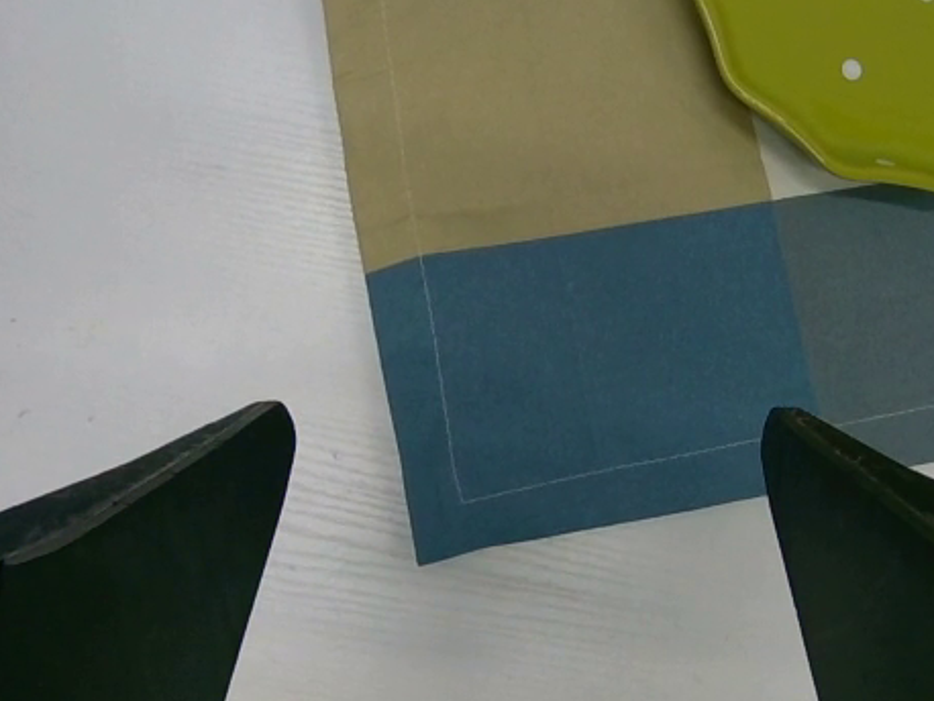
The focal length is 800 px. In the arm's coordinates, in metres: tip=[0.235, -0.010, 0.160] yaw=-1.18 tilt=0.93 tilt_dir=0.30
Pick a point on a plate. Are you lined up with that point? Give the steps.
Plate: pixel (932, 1)
Going straight down, the gripper lands at: (499, 391)
Offset right in the image ~ 0.165 m
Offset up in the image ~ 0.149 m
Image right, in the arm's axes = (cos(yaw), sin(yaw)) = (cos(-1.18), sin(-1.18)) = (0.381, -0.925)
Image up, in the arm's axes = (-sin(yaw), cos(yaw)) = (0.925, 0.381)
Move = offset right * image right + offset up * image up = 0.165 * (0.381, -0.925) + 0.149 * (0.925, 0.381) = (0.201, -0.096) m
Target = tip + move = (0.235, -0.010) + (0.201, -0.096) = (0.436, -0.106) m
Distance to move = sqrt(0.201**2 + (-0.096)**2) = 0.223 m
Lined up (within 0.02 m)? 0.223 >= 0.02, so no
